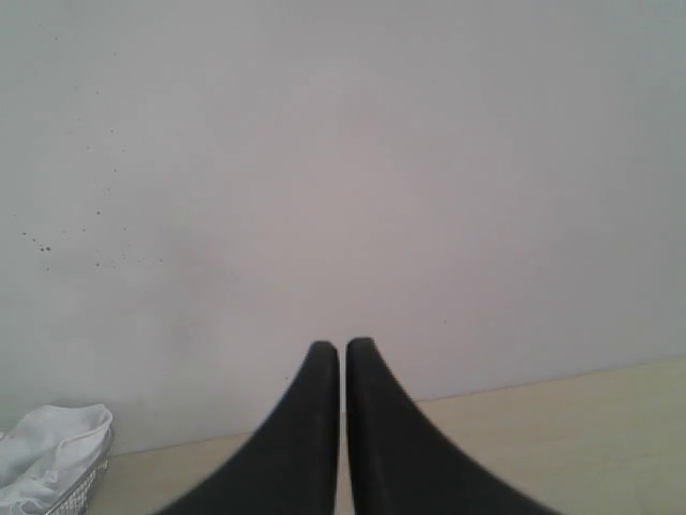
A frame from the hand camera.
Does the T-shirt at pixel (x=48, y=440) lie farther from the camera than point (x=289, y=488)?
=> Yes.
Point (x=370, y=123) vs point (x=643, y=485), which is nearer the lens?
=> Point (x=643, y=485).
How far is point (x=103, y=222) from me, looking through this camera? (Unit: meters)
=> 0.67 m.
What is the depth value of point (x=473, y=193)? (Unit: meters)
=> 0.60 m.
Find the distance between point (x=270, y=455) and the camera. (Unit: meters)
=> 0.07 m.
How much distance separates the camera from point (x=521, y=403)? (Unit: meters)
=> 0.62 m.
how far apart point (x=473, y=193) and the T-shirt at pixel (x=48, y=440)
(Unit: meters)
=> 0.65 m.
